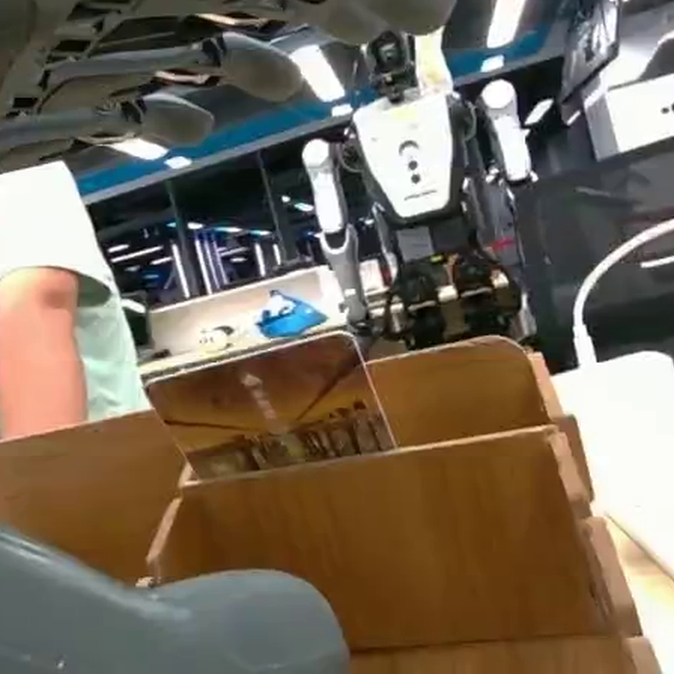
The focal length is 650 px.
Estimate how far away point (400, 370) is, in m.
0.176
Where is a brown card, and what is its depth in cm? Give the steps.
Location: (276, 408)
Endpoints: (174, 437), (371, 388)
Size in pixels = sqrt((371 - 174)^2 + (437 - 388)^2) = 203 px
Real size ≈ 5.1 cm
Depth = focal length * real size / size in pixels = 650 * 5.1 / 203 = 16.3 cm
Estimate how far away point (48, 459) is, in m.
0.204
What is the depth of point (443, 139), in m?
2.162
